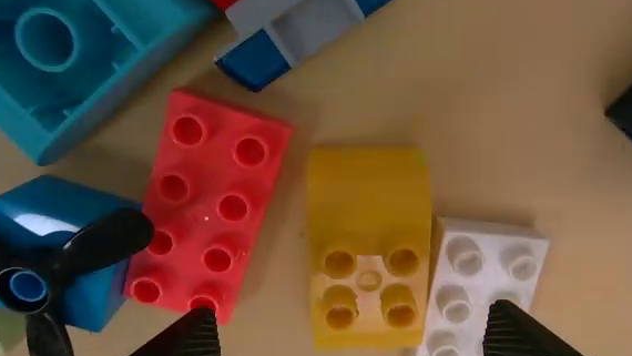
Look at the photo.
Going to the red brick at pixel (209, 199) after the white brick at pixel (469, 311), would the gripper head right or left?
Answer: Left
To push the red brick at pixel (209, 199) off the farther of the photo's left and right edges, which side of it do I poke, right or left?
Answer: Left
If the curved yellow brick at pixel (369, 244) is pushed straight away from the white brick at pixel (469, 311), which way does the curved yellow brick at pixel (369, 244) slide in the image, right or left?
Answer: Left
